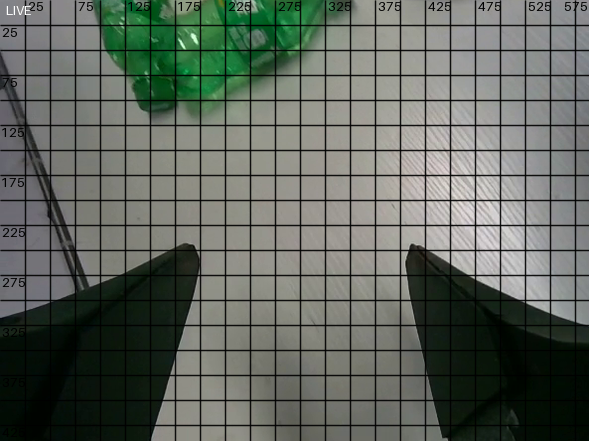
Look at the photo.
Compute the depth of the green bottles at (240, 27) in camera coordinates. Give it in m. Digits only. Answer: 0.269
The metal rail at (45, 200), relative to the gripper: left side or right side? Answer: left
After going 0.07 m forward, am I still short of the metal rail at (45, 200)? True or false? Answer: true
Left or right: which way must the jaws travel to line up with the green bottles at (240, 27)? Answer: left
